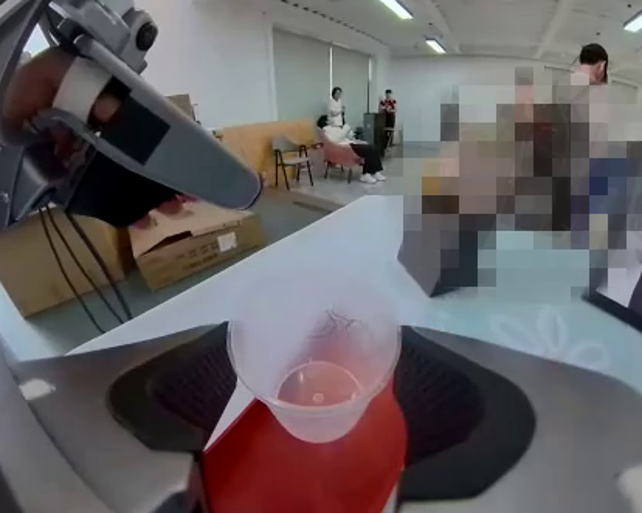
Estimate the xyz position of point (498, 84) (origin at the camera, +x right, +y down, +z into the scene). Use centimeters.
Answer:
(353.0, -319.0, 312.1)

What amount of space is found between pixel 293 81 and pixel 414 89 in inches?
105.47

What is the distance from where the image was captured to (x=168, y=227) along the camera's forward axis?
50.79 inches

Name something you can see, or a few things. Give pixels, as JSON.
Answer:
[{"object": "red tray", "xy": [300, 506]}, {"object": "cup", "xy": [315, 378]}]

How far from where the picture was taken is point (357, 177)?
12.000ft

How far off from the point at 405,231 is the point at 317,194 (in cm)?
288.0

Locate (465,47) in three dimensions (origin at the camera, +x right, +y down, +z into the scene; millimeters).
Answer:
(3069, -4168, 3165)

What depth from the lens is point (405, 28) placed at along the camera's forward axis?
9.641ft

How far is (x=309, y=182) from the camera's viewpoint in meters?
3.489

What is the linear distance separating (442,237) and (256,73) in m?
3.615

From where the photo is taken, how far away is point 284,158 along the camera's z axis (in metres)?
3.162

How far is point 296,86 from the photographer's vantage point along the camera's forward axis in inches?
126.11

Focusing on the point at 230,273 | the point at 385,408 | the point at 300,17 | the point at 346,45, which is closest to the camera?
the point at 385,408

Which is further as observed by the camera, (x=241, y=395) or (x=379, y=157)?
(x=379, y=157)

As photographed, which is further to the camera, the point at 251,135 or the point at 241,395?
the point at 251,135

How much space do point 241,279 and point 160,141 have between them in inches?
9.08

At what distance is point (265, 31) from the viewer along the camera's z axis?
2.354m

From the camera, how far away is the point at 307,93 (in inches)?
133.76
